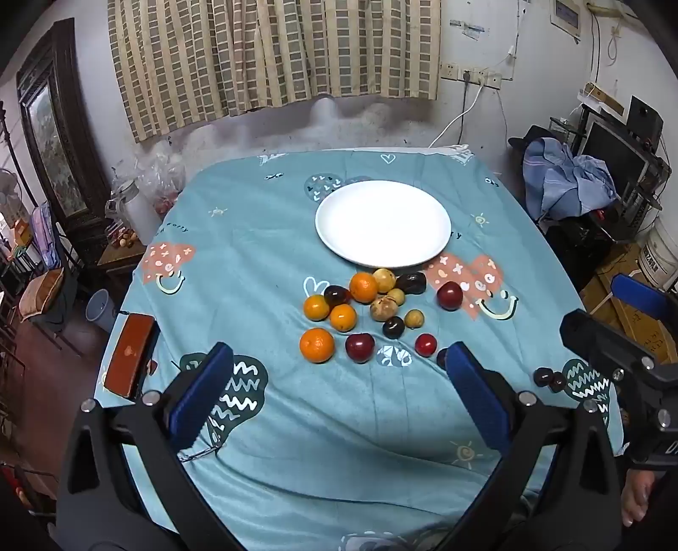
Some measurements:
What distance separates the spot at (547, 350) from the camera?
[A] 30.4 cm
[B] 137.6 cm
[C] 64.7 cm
[A]
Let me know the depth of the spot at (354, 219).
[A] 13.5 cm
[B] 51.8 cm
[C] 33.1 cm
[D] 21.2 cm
[B]
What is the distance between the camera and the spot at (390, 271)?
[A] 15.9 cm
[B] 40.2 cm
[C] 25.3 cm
[B]
